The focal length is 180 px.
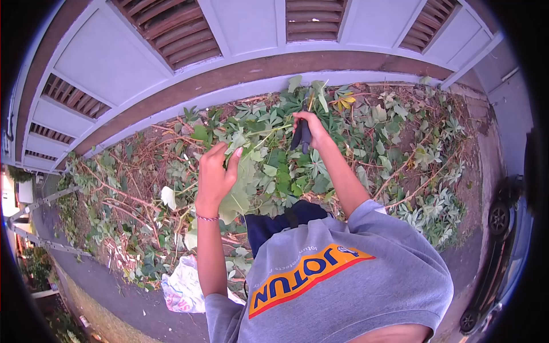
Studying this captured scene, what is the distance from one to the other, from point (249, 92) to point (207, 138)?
53.2 cm

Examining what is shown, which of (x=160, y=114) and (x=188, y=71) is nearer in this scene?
(x=188, y=71)

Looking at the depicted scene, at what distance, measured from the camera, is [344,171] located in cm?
40.2

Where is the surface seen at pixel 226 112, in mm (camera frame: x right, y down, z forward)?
(-395, -544, 1502)

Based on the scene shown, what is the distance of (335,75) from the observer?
127.0cm

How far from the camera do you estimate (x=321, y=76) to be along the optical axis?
1261 mm

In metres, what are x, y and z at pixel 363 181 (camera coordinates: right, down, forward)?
(0.772, 0.069, 1.311)

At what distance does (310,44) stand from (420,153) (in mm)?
1273

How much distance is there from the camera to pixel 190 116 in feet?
4.79

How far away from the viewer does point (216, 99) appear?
4.635 feet

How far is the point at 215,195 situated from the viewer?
313mm

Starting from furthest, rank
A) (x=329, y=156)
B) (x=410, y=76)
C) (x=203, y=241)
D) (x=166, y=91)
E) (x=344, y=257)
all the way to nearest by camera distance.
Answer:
(x=410, y=76) > (x=166, y=91) > (x=329, y=156) > (x=203, y=241) > (x=344, y=257)

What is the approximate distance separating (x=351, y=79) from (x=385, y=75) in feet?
1.24

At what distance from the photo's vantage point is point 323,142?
43.1 cm

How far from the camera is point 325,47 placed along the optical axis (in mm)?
924

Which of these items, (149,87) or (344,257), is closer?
(344,257)

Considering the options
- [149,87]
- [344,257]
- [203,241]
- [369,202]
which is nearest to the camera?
[344,257]

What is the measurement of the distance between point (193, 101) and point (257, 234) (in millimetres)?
1274

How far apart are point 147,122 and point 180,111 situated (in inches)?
17.26

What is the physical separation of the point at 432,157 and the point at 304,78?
1.37 metres

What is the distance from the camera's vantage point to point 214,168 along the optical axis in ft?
0.98

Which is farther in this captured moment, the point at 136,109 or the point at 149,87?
the point at 136,109

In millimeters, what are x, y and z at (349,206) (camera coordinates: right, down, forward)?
(192, 81, 391)
